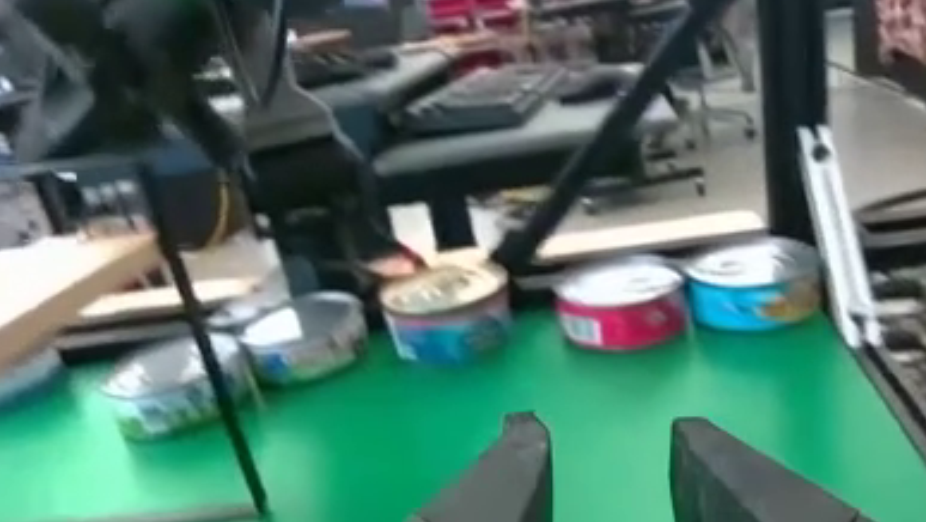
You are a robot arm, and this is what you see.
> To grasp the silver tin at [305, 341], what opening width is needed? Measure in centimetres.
About 7.8 centimetres.
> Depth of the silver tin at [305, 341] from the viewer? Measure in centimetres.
About 50.7 centimetres.
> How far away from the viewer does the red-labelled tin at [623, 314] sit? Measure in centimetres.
About 47.7 centimetres.
